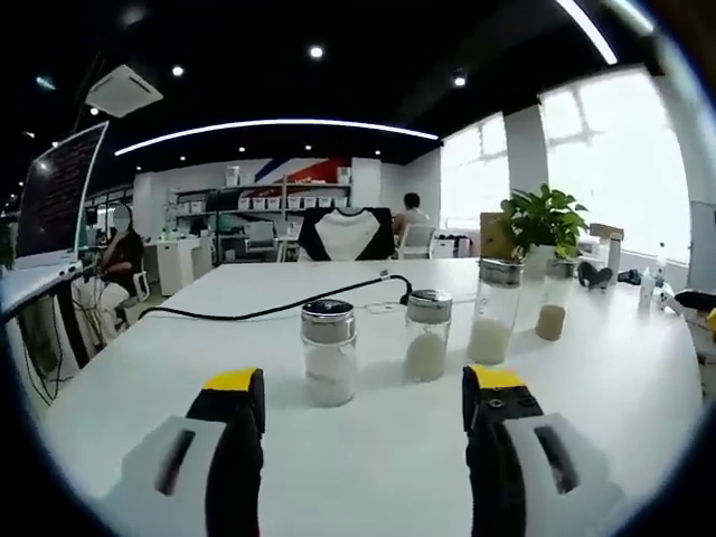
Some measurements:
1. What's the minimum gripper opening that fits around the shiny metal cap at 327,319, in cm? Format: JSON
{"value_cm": 3.9}
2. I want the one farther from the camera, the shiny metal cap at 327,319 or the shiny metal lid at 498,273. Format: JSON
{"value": "shiny metal lid"}
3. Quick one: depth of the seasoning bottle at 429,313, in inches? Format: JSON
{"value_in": 8.2}
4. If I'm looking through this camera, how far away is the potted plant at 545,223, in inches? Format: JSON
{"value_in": 26.4}
